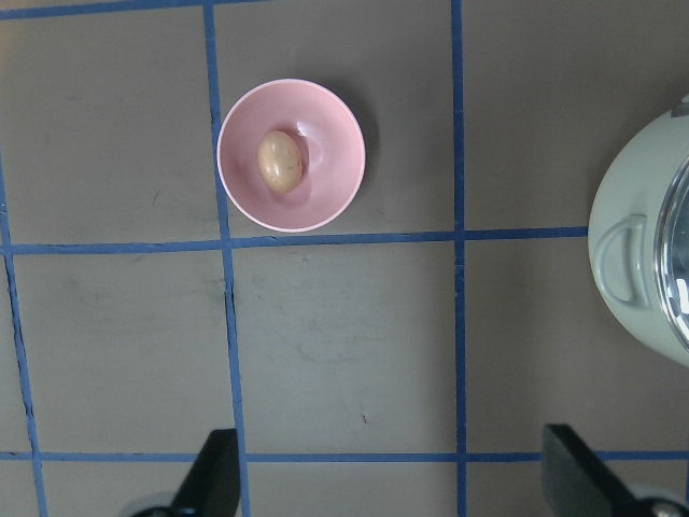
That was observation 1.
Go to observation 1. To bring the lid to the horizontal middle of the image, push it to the left.
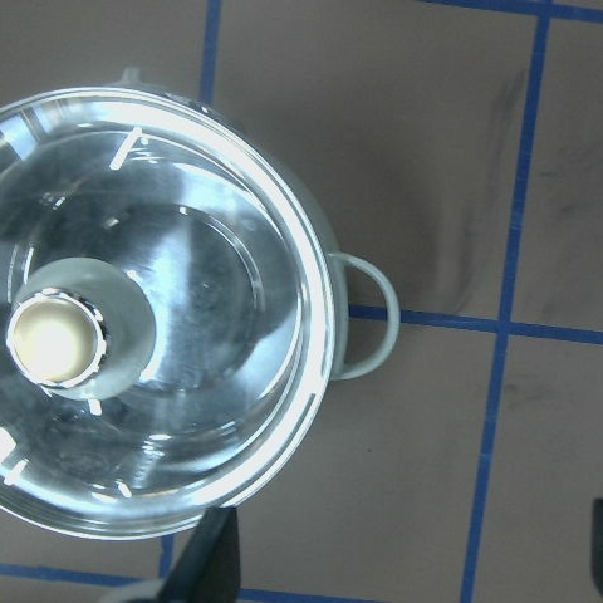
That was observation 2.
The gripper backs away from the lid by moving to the right.
